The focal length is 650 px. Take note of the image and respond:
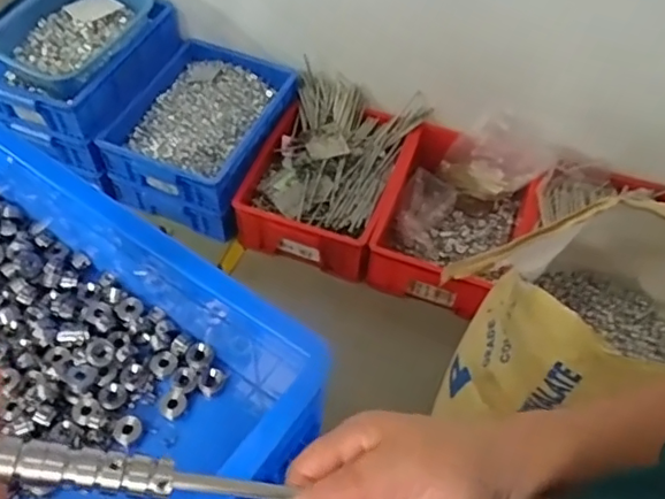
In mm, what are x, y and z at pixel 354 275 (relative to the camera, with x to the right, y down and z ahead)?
(50, 57, 1444)

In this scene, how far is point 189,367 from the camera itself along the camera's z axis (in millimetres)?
483

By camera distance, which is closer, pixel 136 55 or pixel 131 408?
pixel 131 408

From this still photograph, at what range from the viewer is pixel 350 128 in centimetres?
166.8

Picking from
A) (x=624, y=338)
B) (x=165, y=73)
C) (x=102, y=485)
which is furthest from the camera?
(x=165, y=73)

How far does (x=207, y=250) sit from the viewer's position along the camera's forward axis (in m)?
1.57

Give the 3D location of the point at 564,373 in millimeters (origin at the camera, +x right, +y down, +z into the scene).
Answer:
(284, 152, 800)

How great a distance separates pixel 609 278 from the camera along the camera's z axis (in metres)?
1.07

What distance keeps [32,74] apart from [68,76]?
0.239ft

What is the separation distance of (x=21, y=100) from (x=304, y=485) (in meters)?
1.35

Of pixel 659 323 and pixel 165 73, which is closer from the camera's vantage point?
pixel 659 323

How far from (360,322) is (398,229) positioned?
236 mm

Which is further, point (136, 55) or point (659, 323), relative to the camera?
point (136, 55)

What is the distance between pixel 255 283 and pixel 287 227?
235mm

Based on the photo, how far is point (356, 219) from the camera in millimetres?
1406

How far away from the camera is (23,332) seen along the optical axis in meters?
0.50

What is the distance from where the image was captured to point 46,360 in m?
0.48

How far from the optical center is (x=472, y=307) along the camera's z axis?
1362mm

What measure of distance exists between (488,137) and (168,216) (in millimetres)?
763

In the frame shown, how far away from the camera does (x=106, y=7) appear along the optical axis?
1591mm

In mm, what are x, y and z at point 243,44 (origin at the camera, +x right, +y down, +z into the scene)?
(-226, -521, 1657)

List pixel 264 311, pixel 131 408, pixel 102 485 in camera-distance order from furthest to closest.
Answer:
pixel 131 408
pixel 264 311
pixel 102 485

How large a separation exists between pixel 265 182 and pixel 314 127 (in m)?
0.25
